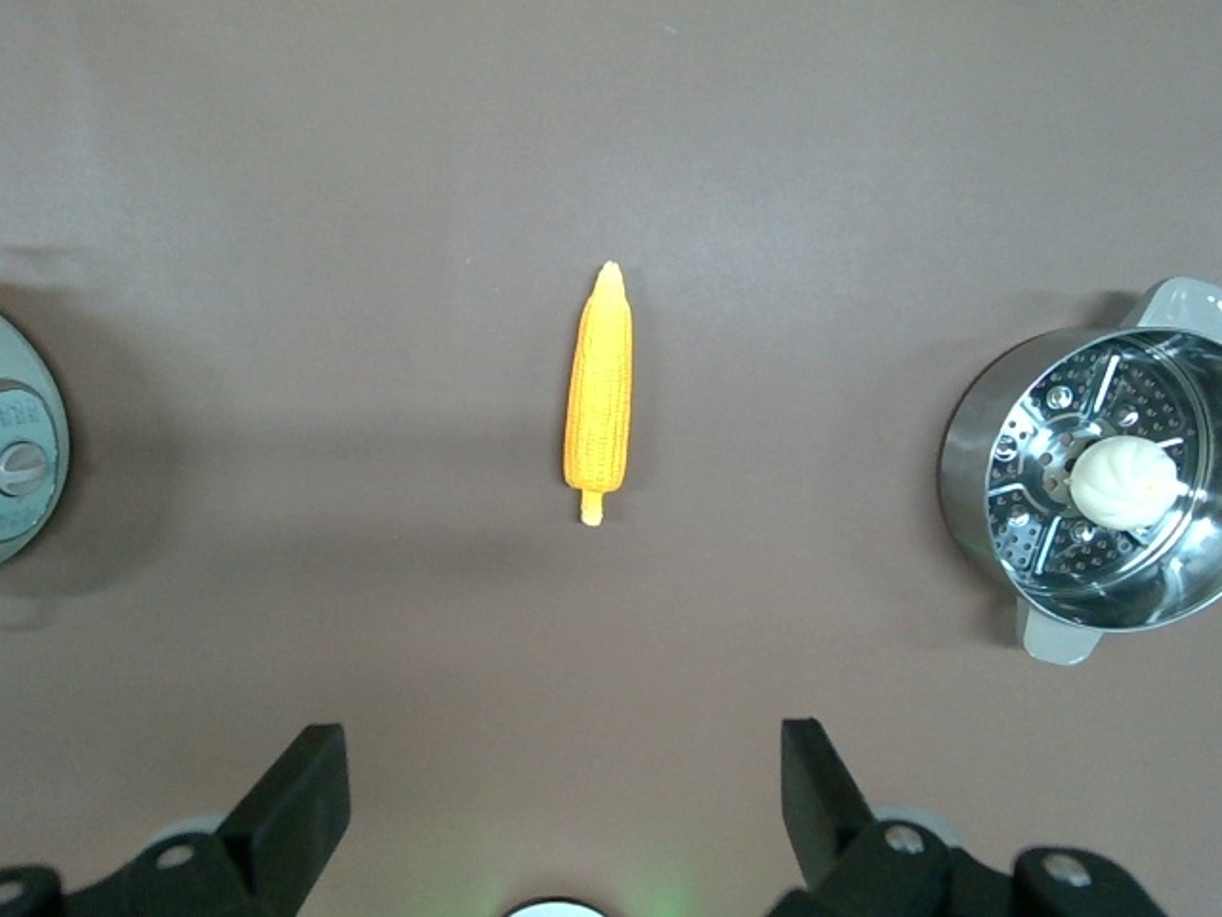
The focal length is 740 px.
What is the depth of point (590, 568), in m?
0.644
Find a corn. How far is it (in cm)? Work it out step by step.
Pixel: (598, 392)
Endpoints: (588, 524), (612, 263)
Apparent size = sqrt((612 - 588)**2 + (524 - 263)**2) = 262 px
Physical size ~ 21.2 cm
Depth = focal length * physical size / apparent size = 740 * 21.2 / 262 = 59.9 cm
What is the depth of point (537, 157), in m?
0.579
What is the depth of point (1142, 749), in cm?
68.5
